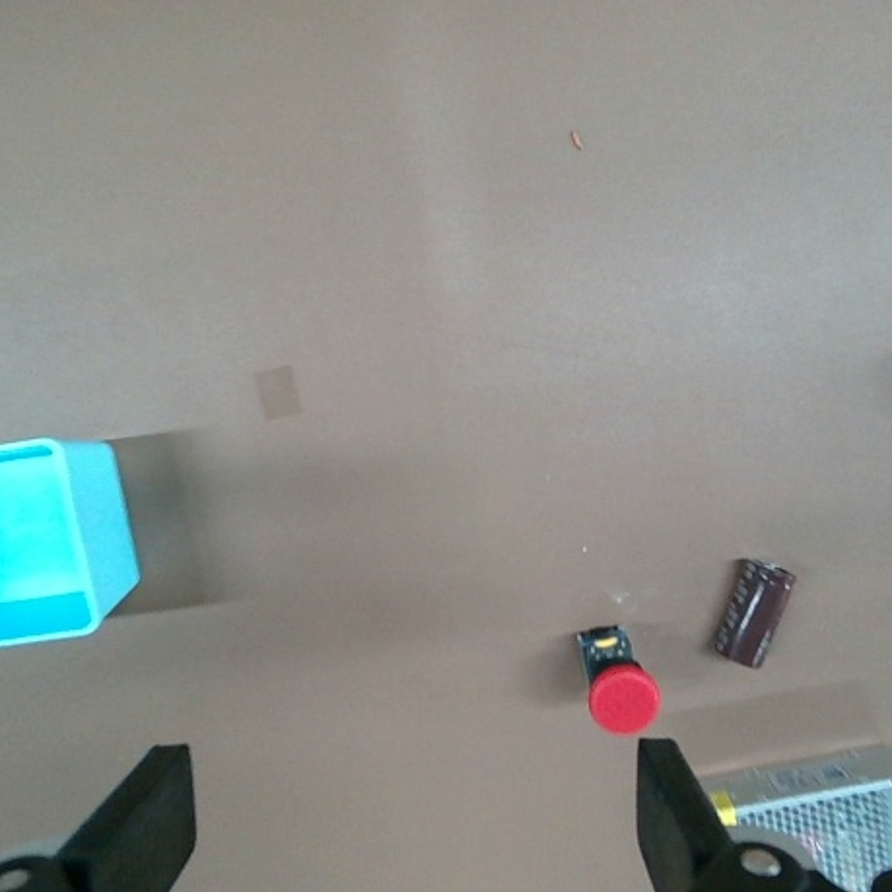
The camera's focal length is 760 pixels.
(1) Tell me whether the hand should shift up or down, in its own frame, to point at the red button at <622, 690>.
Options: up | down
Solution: down
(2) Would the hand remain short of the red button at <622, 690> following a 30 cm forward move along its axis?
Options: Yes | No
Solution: No
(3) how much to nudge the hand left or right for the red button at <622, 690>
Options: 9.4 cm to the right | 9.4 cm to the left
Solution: 9.4 cm to the right
